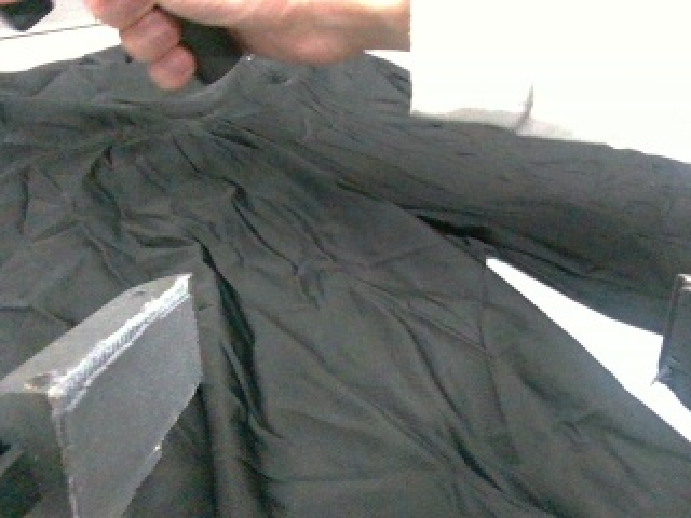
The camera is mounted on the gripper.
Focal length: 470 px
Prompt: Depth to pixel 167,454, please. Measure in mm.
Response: 149

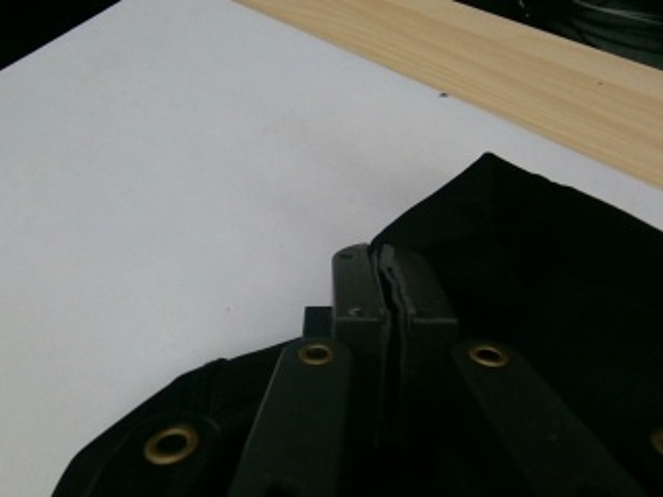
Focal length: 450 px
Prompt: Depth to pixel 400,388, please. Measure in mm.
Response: 78

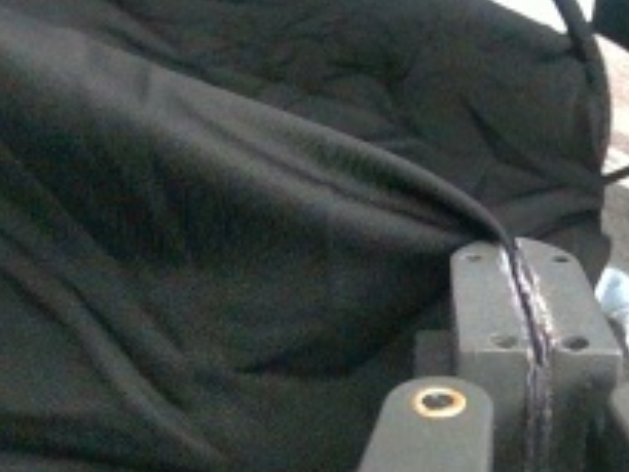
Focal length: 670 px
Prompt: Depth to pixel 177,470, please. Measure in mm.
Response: 152

